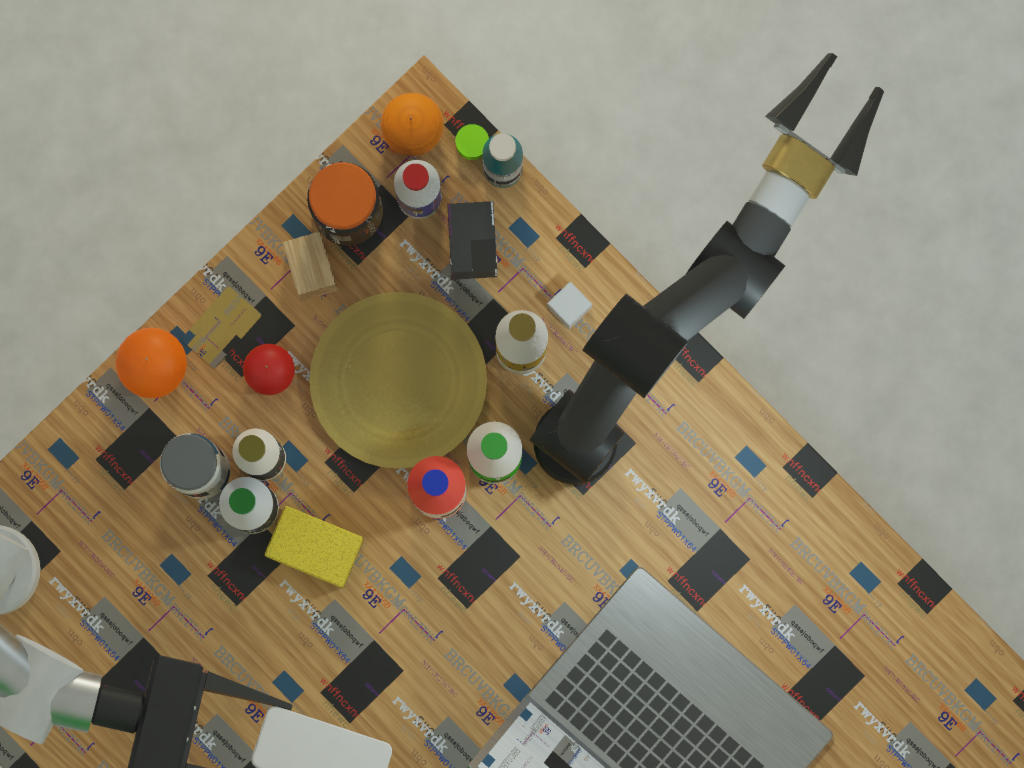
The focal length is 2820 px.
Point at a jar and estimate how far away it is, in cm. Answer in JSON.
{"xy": [345, 203], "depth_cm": 325.8}
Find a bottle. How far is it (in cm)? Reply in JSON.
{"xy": [259, 454], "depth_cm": 318.7}
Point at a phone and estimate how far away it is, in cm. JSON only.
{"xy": [314, 744], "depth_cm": 301.4}
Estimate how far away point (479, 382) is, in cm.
334.5
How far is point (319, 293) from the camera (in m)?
3.351
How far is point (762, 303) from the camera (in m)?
4.184
